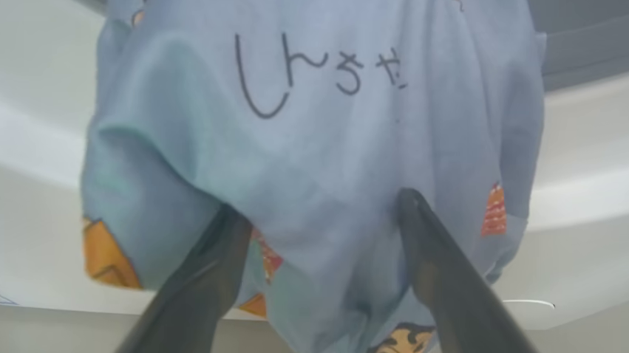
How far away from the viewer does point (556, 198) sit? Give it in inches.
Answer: 6.8 inches
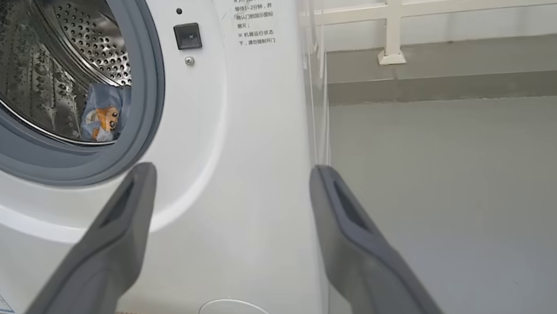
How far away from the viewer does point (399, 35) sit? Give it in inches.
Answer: 45.4 inches
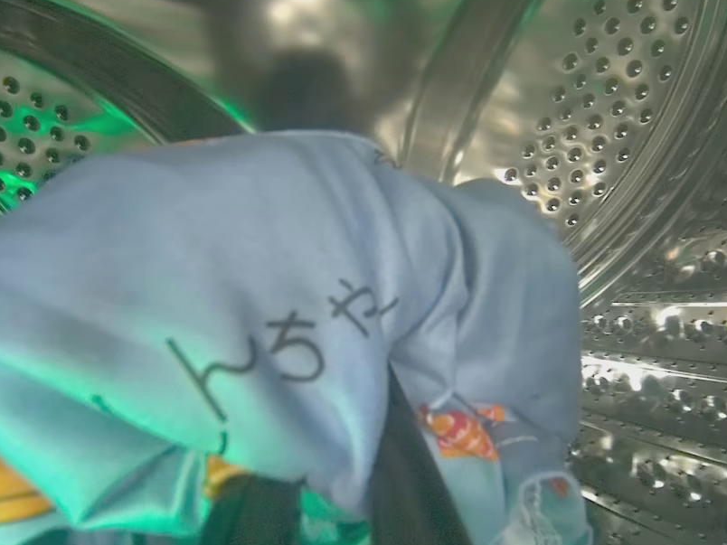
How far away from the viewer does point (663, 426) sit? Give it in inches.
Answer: 9.9 inches
